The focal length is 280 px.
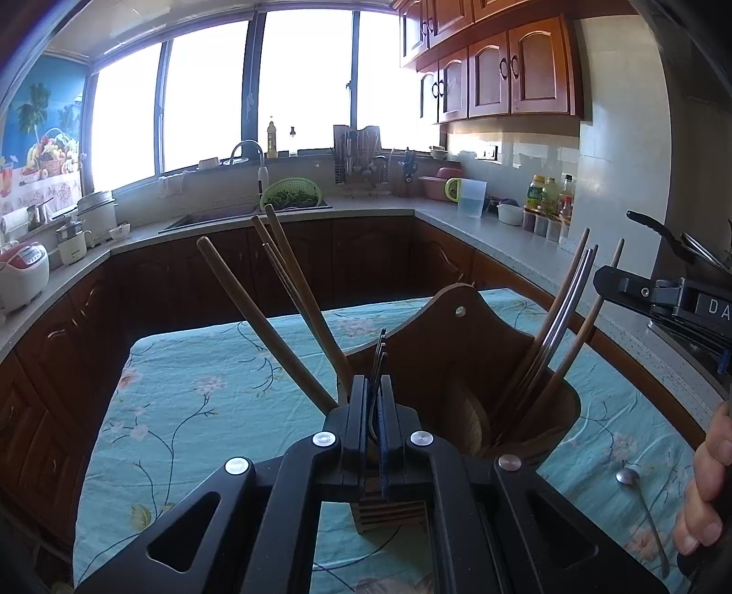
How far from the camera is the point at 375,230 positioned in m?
1.145

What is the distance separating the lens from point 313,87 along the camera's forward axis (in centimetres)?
130.3

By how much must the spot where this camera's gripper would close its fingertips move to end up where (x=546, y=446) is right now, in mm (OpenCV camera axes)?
(114, 51, 9)

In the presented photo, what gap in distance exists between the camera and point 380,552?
171 mm

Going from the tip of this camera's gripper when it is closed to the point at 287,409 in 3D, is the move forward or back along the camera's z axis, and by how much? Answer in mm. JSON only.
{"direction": "forward", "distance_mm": 187}

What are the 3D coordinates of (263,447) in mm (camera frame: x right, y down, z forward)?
(-108, 148, 270)

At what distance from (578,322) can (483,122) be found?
128.6 cm

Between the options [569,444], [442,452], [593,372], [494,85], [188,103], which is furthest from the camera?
[188,103]

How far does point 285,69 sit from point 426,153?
1.015 m

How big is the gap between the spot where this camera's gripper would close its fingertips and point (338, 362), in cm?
1.6

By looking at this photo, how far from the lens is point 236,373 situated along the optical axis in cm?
36.9

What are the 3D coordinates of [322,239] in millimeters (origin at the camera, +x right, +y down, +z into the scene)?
(-167, -272, 1116)

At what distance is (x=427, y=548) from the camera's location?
6.69 inches

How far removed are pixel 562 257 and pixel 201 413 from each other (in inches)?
36.97

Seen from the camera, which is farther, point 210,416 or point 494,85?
point 494,85

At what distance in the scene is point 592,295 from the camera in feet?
1.553

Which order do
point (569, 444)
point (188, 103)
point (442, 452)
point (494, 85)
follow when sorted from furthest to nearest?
point (188, 103) > point (494, 85) > point (569, 444) > point (442, 452)

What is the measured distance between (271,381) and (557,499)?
0.357m

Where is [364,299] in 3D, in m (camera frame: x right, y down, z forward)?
(-0.001, -0.040, 1.262)

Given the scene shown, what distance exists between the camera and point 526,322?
18.77 inches

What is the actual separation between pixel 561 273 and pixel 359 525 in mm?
703

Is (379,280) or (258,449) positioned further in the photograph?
(379,280)

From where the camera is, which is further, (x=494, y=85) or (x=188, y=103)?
(x=188, y=103)

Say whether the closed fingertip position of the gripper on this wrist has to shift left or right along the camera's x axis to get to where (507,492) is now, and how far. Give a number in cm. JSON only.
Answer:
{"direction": "right", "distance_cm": 3.5}

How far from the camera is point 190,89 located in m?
1.167

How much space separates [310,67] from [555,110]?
1.350 metres

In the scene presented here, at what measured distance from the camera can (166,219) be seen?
4.578ft
